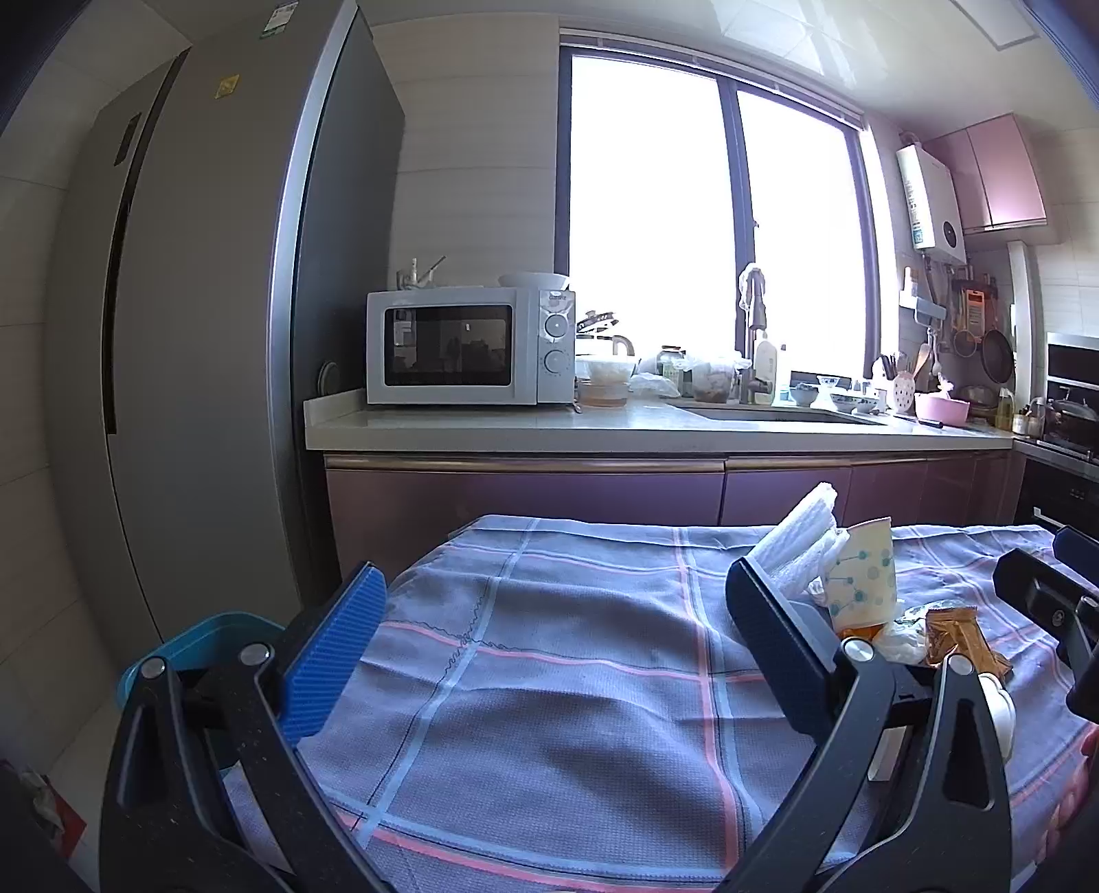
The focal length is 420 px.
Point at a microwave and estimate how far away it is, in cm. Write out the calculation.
Location: (437, 345)
Endpoints: (470, 287), (470, 404)
Apparent size = 404 - 287 = 117 px
Real size ~ 24.5 cm
Distance = focal length * real size / apparent size = 420 * 24.5 / 117 = 87.9 cm
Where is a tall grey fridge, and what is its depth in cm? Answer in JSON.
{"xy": [223, 240], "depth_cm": 48.4}
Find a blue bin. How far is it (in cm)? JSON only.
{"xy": [215, 640], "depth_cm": 30.4}
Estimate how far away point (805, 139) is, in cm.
122.4
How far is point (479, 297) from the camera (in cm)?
82.3
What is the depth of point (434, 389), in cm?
86.3
